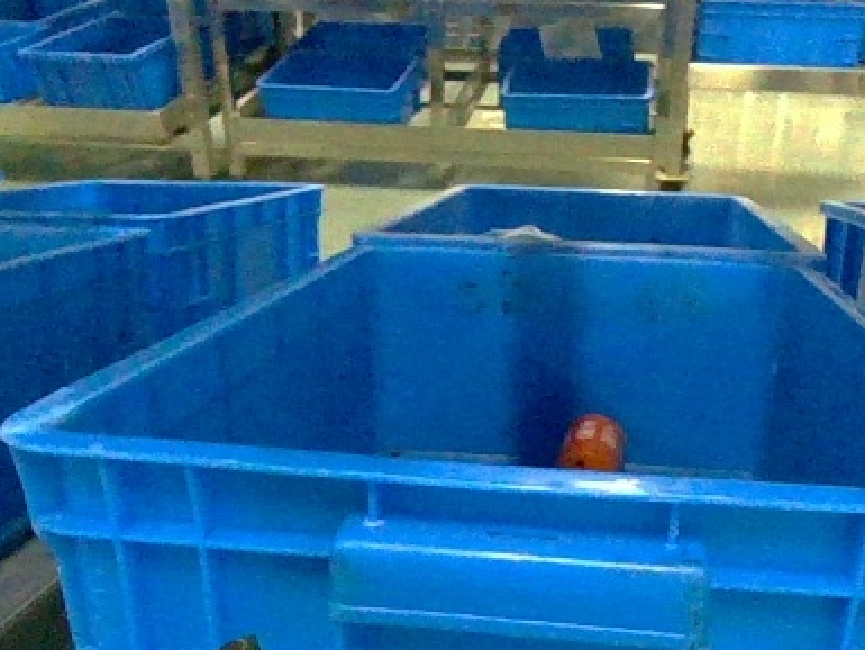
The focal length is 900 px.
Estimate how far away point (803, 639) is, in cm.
26.6
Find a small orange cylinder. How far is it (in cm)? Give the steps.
Location: (594, 441)
Endpoints: (565, 439), (623, 445)
Apparent span = √((623 - 565)² + (445 - 439)²) = 58 px
Physical span ≈ 4.3 cm
Depth = focal length · physical span / apparent span = 900 · 4.3 / 58 = 66.7 cm
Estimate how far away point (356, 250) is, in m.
0.653
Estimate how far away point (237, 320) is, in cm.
42.6
